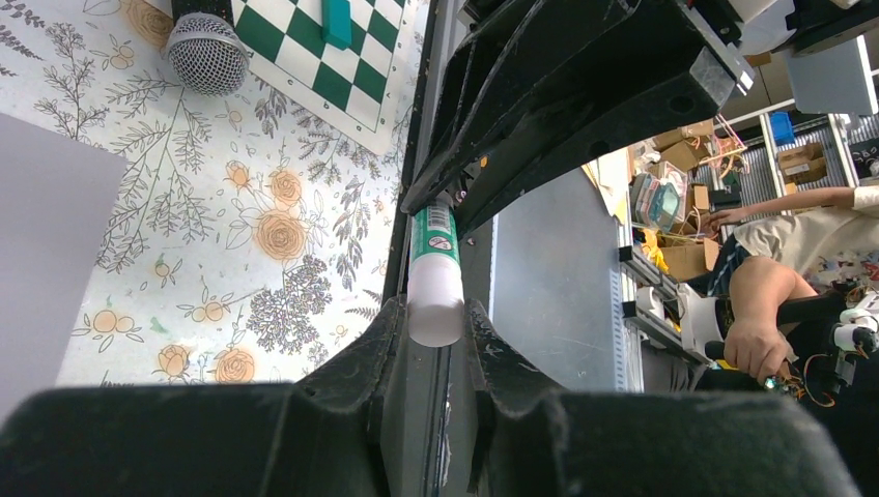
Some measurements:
Query: how wide is the glue stick, more than 1.5 inches?
A) Yes B) No
Result: B)
Query: Depth comparison between the microphone @ [205, 52] and the glue stick: which is farther?
A) the glue stick B) the microphone
Result: B)
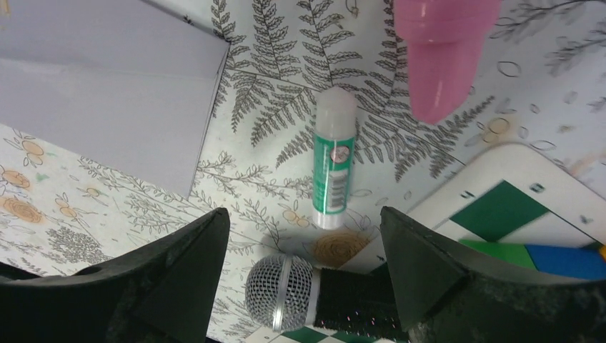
Query: Depth comparison between the microphone and the glue stick: which is farther?
A) the glue stick B) the microphone
Result: B)
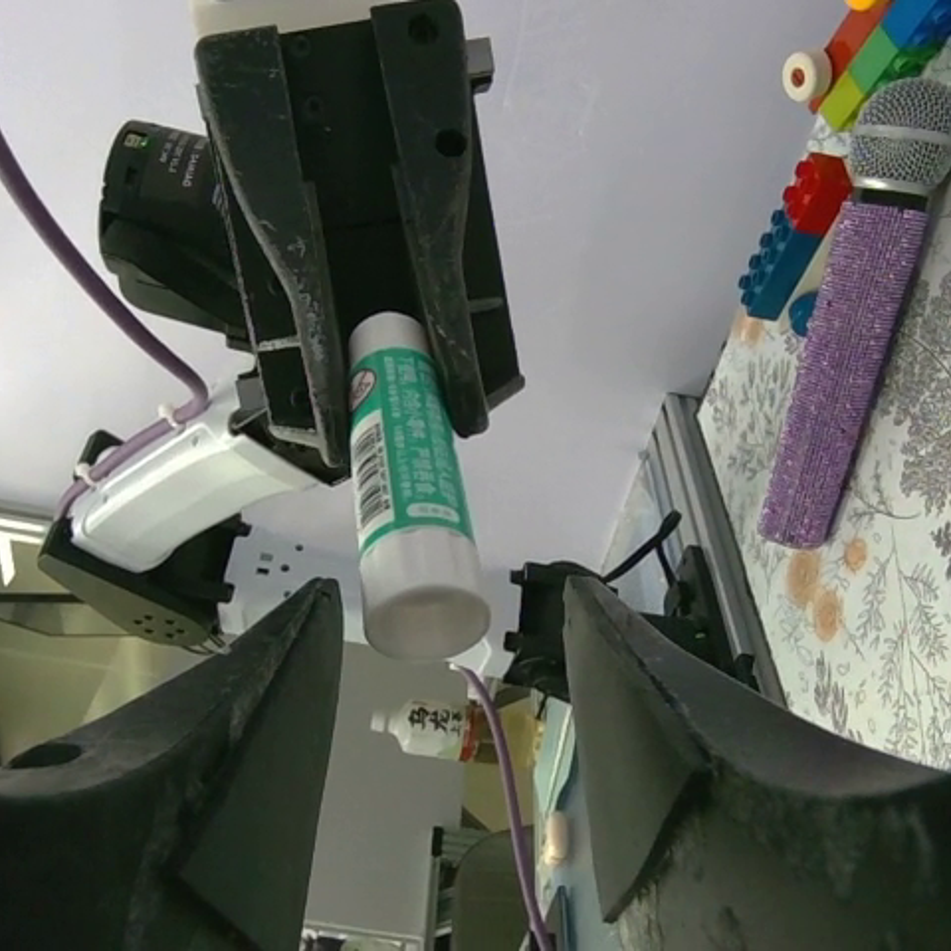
Query: Depth comparison between the glue stick and the microphone @ [906, 147]: which is farther?
A) the glue stick B) the microphone
Result: B)
